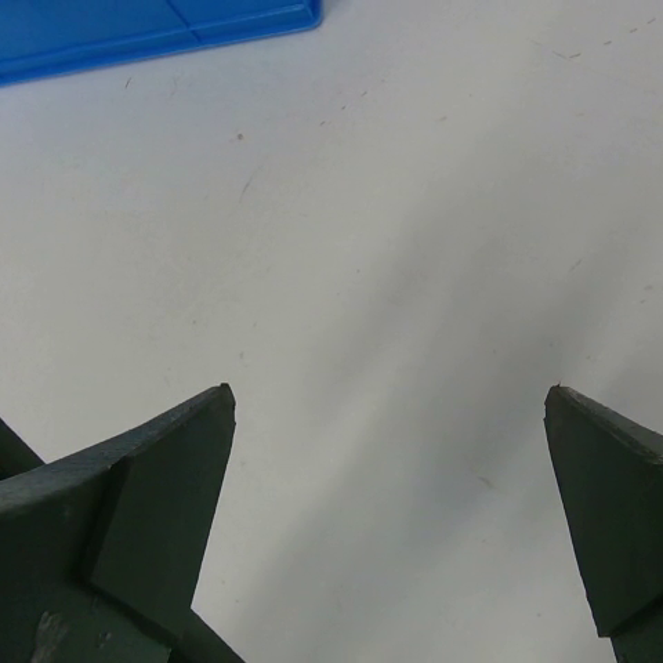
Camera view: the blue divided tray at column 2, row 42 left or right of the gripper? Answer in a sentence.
The blue divided tray is positioned to the gripper's left.
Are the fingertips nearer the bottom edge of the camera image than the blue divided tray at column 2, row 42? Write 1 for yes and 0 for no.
1.
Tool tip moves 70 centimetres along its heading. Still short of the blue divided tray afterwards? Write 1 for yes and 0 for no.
0
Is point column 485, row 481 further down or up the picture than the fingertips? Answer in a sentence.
In the picture, point column 485, row 481 appears further down.
